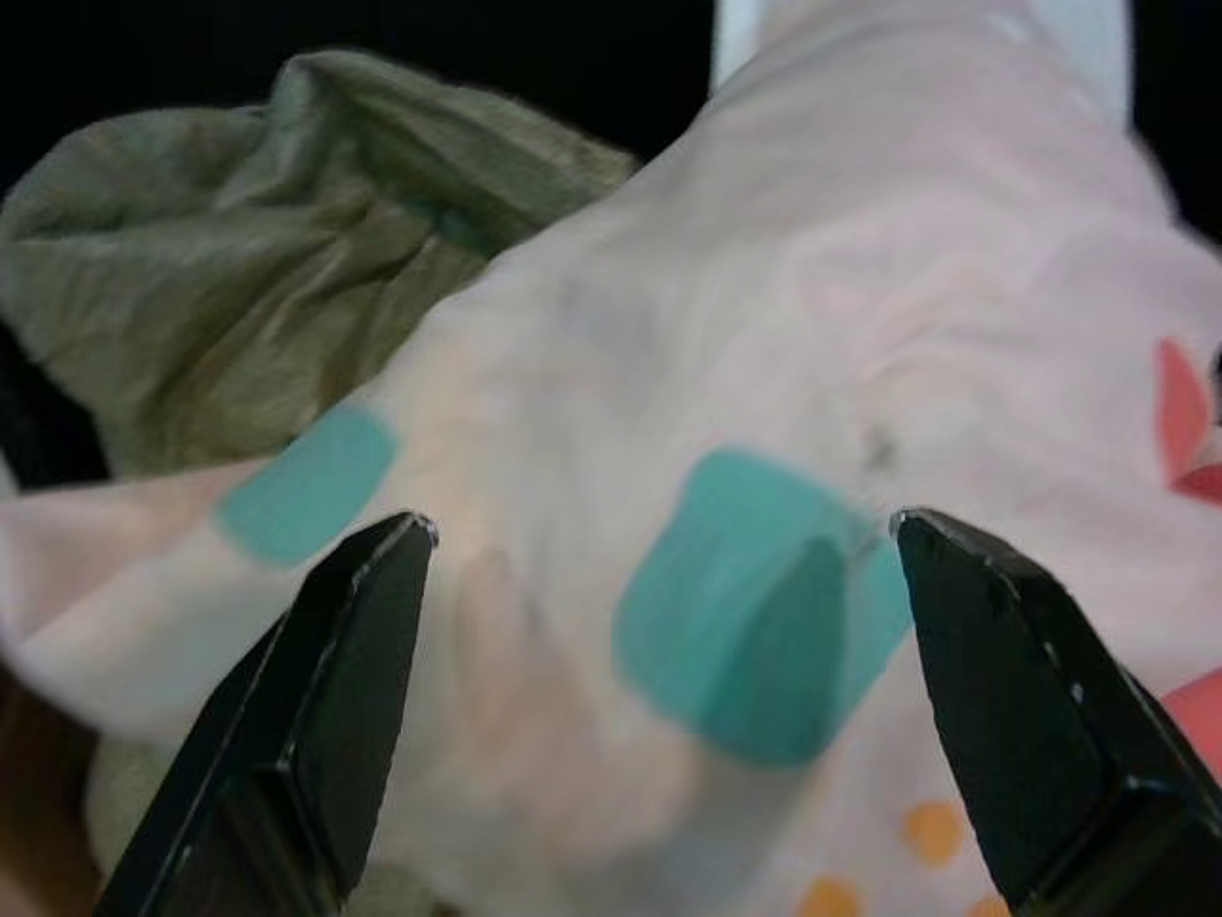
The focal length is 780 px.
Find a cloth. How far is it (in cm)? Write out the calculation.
Location: (218, 268)
Edges: (60, 381), (441, 85)
Apparent size = √((441 - 60)² + (381 - 85)²) = 482 px
True size ≈ 17.6 cm
Distance = focal length × true size / apparent size = 780 × 17.6 / 482 = 28.5 cm
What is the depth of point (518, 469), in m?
0.14
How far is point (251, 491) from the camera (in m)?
0.14
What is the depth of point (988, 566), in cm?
9.0
